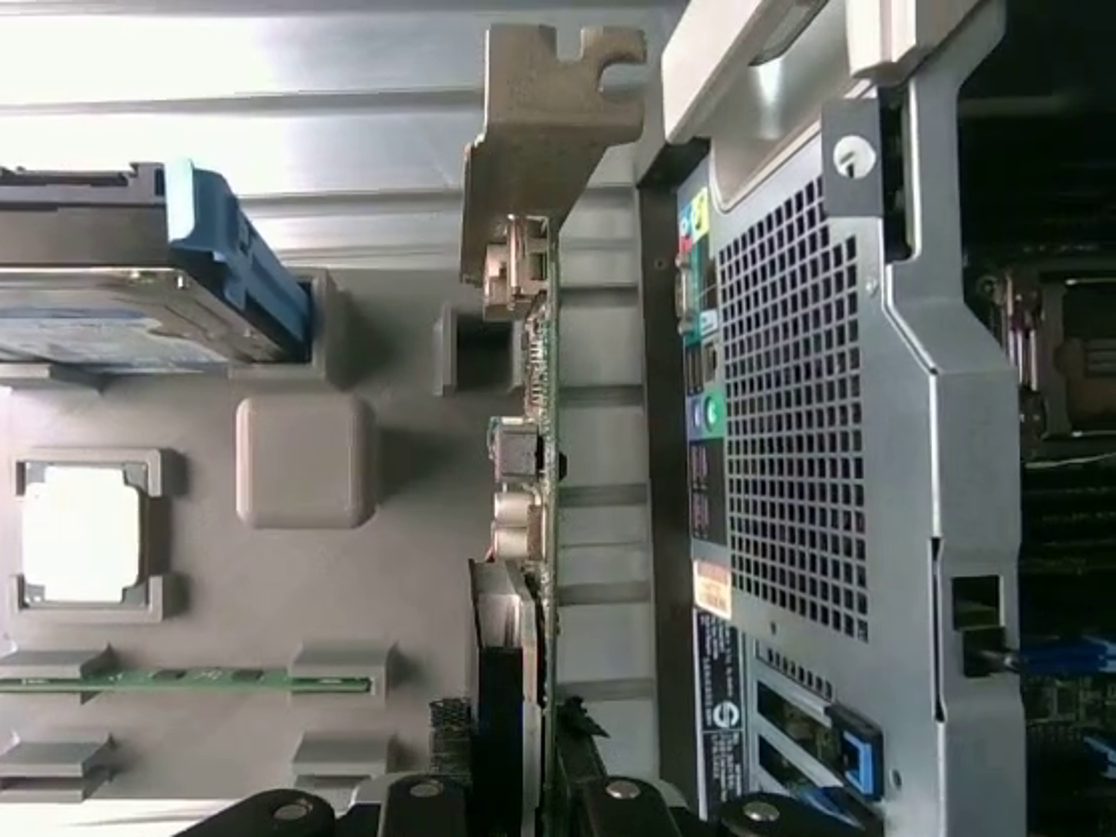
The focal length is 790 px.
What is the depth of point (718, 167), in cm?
25.9
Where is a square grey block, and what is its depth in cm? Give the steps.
Pixel: (303, 447)
Edge pixels: (237, 461), (373, 461)
Span in the image = 373 - 237 = 136 px
Physical span ~ 2.9 cm
Depth = focal length * physical span / span in the image = 790 * 2.9 / 136 = 16.8 cm
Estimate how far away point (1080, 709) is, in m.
0.31
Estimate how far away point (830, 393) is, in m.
0.19
